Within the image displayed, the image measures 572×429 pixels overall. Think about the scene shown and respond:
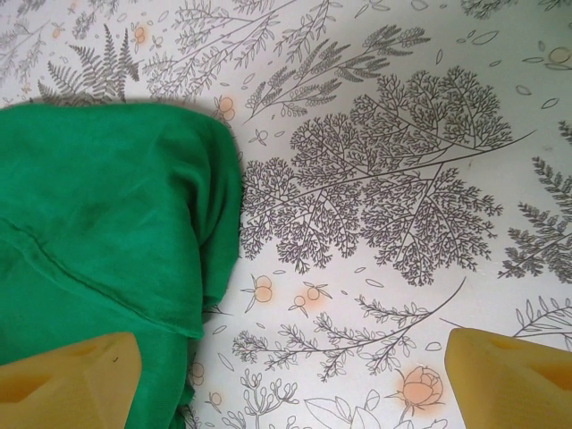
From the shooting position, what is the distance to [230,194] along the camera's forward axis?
8.12 inches

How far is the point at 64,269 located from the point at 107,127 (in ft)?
0.344

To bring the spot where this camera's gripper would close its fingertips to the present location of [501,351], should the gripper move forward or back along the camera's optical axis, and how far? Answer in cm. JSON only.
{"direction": "back", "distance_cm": 1.8}

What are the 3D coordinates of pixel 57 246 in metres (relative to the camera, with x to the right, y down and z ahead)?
(-0.144, 0.020, 0.215)

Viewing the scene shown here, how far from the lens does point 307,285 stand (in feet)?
0.621

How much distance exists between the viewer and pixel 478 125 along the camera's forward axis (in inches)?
6.40

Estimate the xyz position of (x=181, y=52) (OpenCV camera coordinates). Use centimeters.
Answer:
(-7.5, -11.4, 24.5)

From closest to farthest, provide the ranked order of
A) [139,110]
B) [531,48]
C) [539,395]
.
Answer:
[539,395], [531,48], [139,110]

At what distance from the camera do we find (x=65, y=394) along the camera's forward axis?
0.211 ft

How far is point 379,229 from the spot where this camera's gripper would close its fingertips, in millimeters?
99

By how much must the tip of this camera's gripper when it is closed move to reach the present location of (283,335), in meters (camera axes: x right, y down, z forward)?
(-0.004, 0.031, 0.098)

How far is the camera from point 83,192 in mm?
251

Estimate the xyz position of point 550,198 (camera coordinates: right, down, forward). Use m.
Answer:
(0.113, -0.007, 0.148)

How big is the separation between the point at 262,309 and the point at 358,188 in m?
0.087

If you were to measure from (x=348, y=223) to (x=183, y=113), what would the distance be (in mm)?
124

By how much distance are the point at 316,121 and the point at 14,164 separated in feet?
0.866

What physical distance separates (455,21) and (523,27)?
3.0 cm

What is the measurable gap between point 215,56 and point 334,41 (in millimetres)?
83

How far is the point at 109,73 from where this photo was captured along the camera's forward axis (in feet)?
0.899

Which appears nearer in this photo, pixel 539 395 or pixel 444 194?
pixel 539 395

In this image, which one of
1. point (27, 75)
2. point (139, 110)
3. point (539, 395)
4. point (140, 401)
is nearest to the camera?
point (539, 395)

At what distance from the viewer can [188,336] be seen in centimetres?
18.5

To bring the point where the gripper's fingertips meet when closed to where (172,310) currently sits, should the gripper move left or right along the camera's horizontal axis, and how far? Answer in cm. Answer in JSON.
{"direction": "left", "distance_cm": 6.0}

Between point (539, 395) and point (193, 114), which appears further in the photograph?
point (193, 114)

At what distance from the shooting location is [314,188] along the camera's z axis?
0.193 metres

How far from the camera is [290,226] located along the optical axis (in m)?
0.197

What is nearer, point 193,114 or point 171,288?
point 171,288
